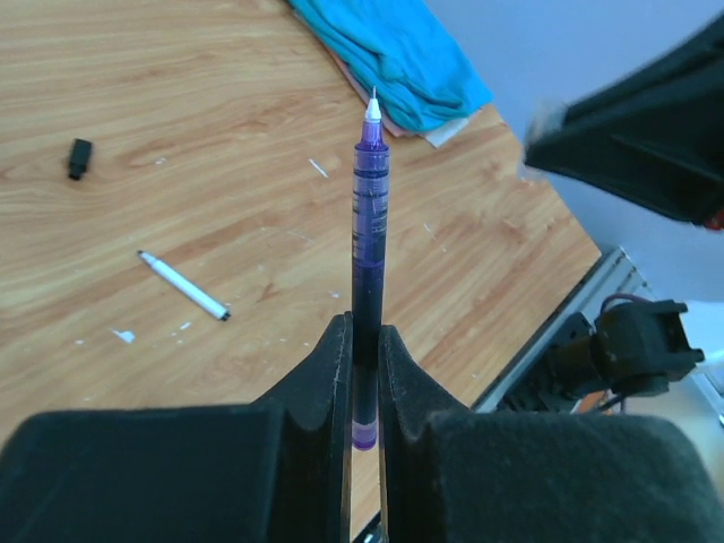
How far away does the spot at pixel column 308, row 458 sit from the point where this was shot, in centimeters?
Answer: 4.6 centimeters
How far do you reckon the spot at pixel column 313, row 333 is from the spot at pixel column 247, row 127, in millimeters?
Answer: 222 millimeters
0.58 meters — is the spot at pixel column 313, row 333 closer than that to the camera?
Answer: yes
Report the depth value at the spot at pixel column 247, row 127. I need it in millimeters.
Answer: 448 millimeters
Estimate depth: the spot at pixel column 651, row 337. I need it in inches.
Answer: 16.1 inches
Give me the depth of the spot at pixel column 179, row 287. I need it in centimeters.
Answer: 34.7 centimeters
